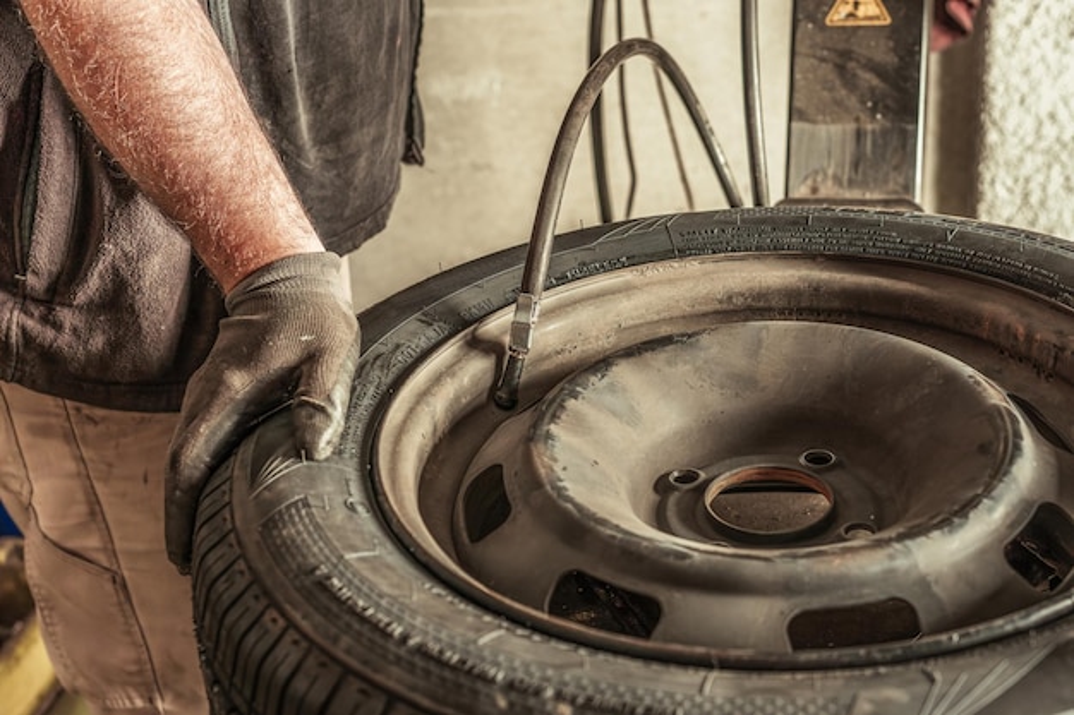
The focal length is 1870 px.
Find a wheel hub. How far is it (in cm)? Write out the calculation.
Position in the image: (759, 487)
Endpoints: (460, 503), (1052, 477)
Size in pixels = √((1052 - 460)² + (503 - 477)²) = 593 px
Actual size ≈ 30.1 cm
Depth = focal length · actual size / size in pixels = 1870 · 30.1 / 593 = 94.9 cm
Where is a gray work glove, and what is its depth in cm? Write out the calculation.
Position in the image: (265, 376)
Endpoints: (168, 558), (340, 259)
Size in pixels = √((340 - 168)² + (558 - 259)²) = 345 px
Actual size ≈ 17.3 cm
Depth = focal length · actual size / size in pixels = 1870 · 17.3 / 345 = 93.8 cm
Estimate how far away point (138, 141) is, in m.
0.984
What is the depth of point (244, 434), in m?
0.945
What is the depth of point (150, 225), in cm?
108.0
